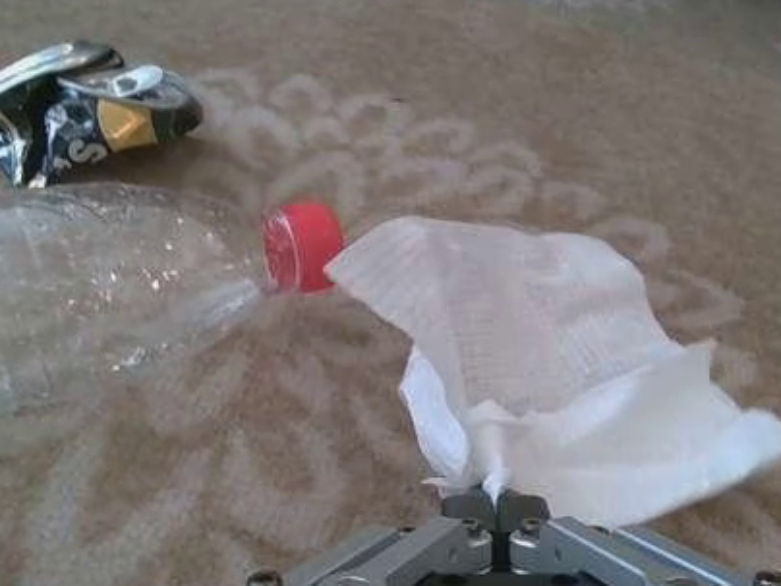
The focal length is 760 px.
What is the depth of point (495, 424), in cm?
22.5
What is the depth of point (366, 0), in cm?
58.2
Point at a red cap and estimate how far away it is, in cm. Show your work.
Position in the image: (304, 242)
Endpoints: (304, 204), (304, 293)
Apparent size = 293 - 204 = 89 px
True size ≈ 3.1 cm
Distance = focal length × true size / apparent size = 760 × 3.1 / 89 = 26.5 cm
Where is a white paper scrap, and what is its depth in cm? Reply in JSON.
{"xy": [559, 368], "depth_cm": 25.1}
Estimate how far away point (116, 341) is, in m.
0.242
